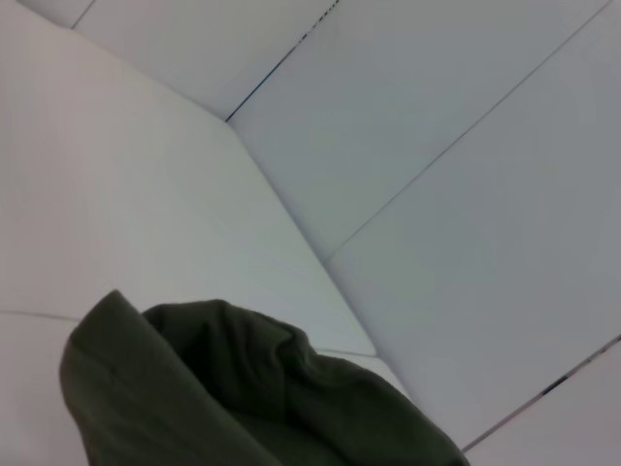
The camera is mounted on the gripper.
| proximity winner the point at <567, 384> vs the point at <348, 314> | The point at <567, 384> |
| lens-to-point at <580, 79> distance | 882 mm |
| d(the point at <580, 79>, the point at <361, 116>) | 354 mm |
